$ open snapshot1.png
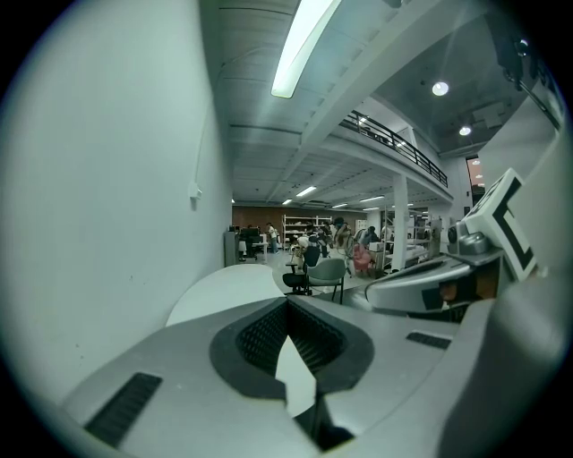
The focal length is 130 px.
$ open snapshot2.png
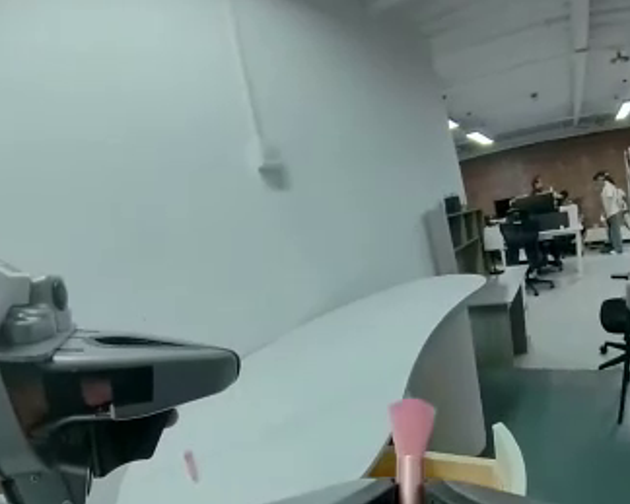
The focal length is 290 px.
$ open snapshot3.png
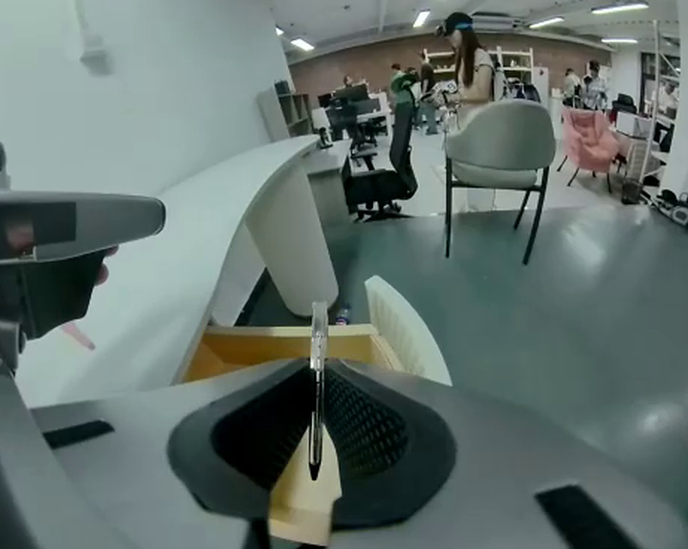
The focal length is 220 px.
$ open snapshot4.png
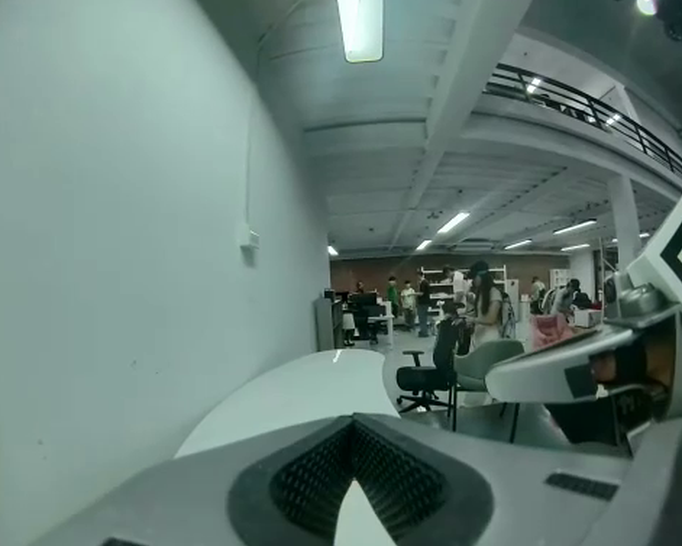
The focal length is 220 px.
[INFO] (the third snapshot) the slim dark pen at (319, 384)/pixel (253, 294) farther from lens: pixel (253, 294)
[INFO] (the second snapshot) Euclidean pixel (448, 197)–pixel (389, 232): 0.73m
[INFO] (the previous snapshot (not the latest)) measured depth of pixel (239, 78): 0.98m
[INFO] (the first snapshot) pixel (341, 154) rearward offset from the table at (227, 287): 1.38m
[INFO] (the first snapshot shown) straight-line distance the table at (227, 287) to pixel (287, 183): 3.88m
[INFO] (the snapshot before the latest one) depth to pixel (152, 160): 0.57m
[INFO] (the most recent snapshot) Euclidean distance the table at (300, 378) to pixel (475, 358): 1.03m
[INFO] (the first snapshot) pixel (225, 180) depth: 1.76m
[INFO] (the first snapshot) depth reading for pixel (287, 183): 4.15m
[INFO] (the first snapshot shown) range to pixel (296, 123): 1.65m
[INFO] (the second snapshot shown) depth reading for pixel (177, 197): 0.86m
